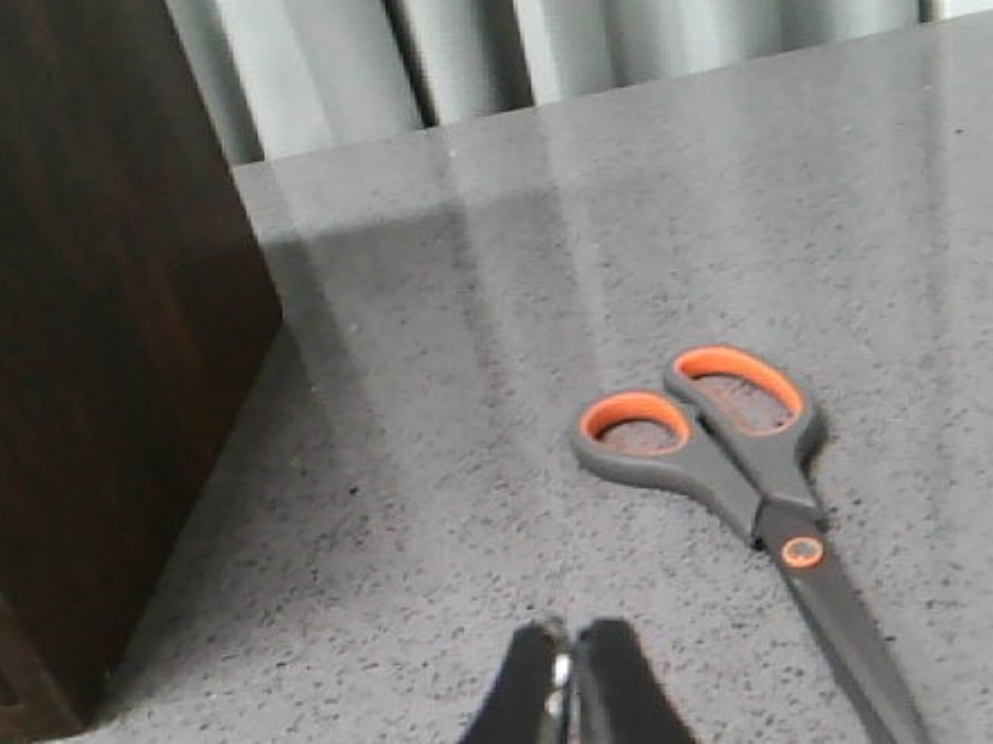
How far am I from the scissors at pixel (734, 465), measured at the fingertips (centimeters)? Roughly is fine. about 23 cm
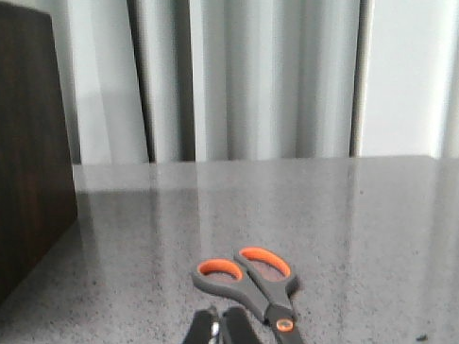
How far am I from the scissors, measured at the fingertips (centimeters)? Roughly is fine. about 22 cm
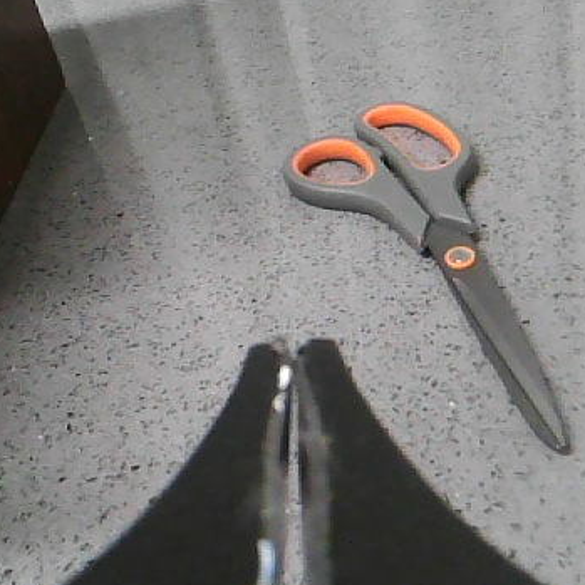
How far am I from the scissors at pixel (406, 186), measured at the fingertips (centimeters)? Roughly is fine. about 24 cm
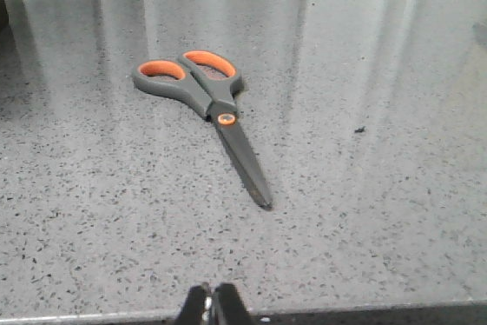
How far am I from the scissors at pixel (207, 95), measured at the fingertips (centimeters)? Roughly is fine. about 20 cm
